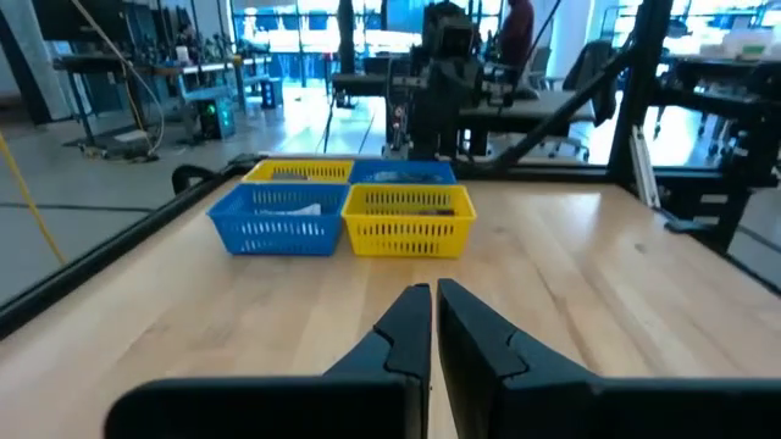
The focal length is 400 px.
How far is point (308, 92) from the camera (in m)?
4.310
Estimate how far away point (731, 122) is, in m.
0.711
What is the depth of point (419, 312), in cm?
8.4
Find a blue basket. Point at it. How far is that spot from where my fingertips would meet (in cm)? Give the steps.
Where the fingertips would meet: at (430, 293), depth ≈ 11.0 cm
Blue basket: at (259, 232), depth ≈ 45.7 cm
Ahead = object depth - fingertip depth = 45.7 - 11.0 = 34.7 cm
Right of the fingertips ≈ -16.5 cm
Down from the fingertips ≈ -1.0 cm
Total distance = √(ahead² + right² + down²) = √(34.7² + (-16.5)² + (-1.0)²) = 38.4 cm
